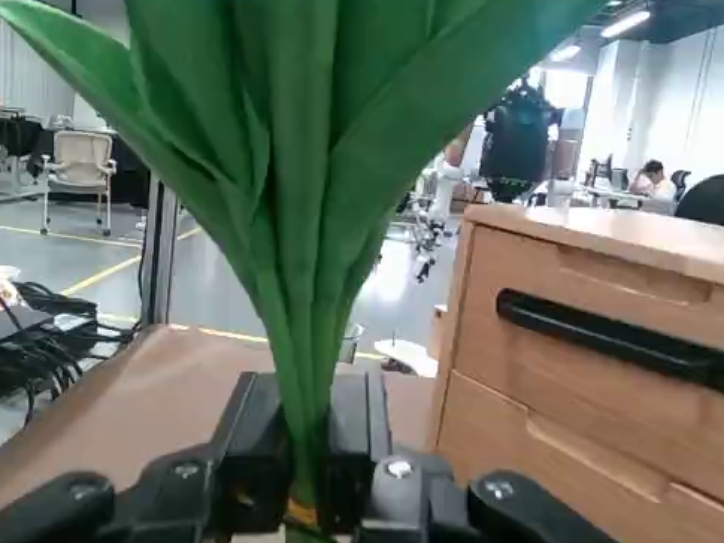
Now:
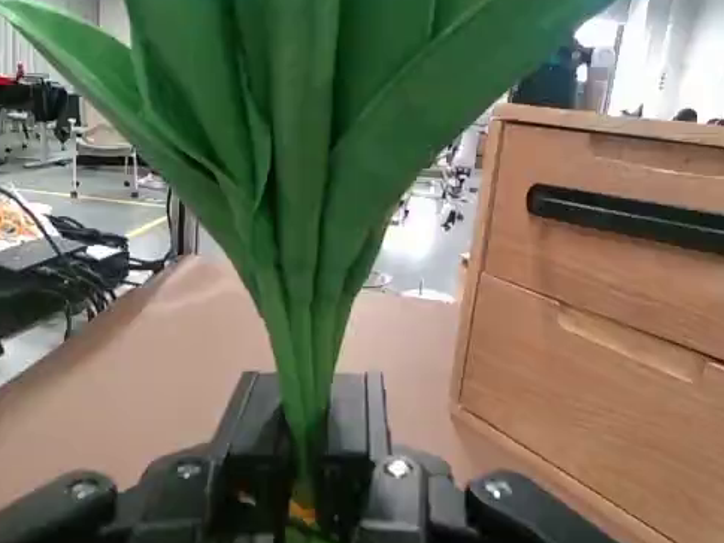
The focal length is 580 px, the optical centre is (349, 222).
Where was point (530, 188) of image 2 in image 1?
[500, 293]
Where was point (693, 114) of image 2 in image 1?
[659, 165]
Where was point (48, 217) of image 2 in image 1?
[15, 283]
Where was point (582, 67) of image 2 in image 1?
[554, 127]
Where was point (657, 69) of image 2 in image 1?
[625, 121]
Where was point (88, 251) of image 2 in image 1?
[55, 322]
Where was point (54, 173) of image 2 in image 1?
[24, 208]
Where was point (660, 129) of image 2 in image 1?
[624, 247]
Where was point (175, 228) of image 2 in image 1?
[146, 296]
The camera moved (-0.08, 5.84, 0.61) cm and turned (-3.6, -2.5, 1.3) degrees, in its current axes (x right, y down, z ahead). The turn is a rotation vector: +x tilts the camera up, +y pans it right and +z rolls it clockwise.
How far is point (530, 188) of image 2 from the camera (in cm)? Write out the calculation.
In image 1: (500, 293)
Lens distortion: small
Without the rotation = (500, 293) rotated by (3.6, 2.5, -1.3) degrees = (528, 253)
Parallax in y = 253 - 188 = 65 px
Pixels from centre = 253 - 222 = 31 px
Depth = (focal length × move down - pixels from centre × move ahead) / parallax = (580 × 5.84 - 31 × 0.61) / 65 = (3387.2 - 18.91) / 65 = 3368.29 / 65 = 51.8 cm
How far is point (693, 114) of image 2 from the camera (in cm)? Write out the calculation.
In image 1: (659, 165)
Lens distortion: small
Without the rotation = (659, 165) rotated by (3.6, 2.5, -1.3) degrees = (693, 118)
Parallax in y = 118 - 114 = 4 px, too small to triangulate
Depth by eye ≈ 651.5 cm
